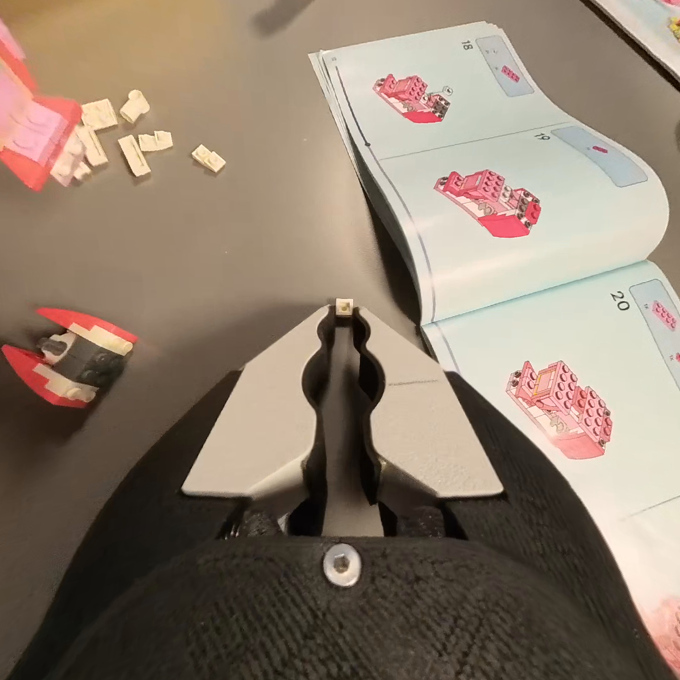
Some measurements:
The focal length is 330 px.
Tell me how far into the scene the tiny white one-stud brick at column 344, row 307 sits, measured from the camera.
153 millimetres or so.
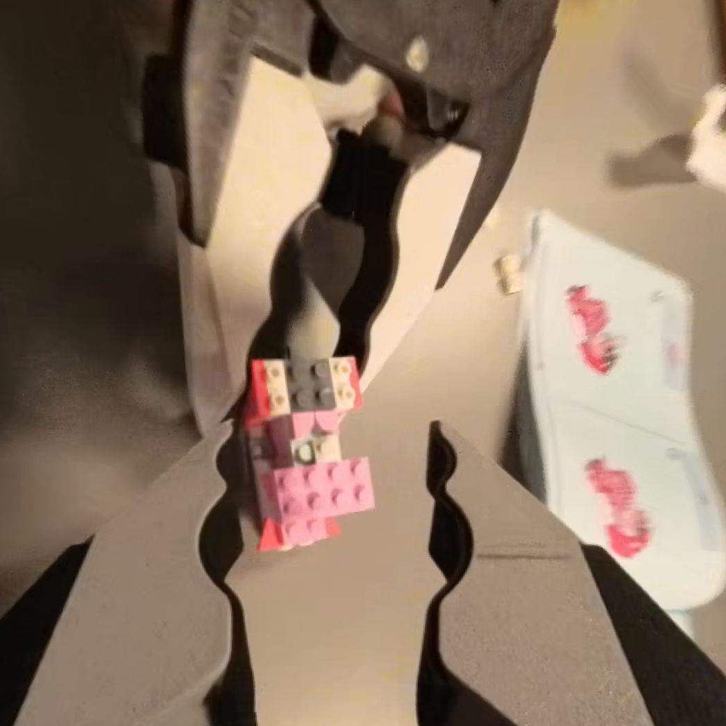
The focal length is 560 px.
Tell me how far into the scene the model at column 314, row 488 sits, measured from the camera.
162 millimetres or so.
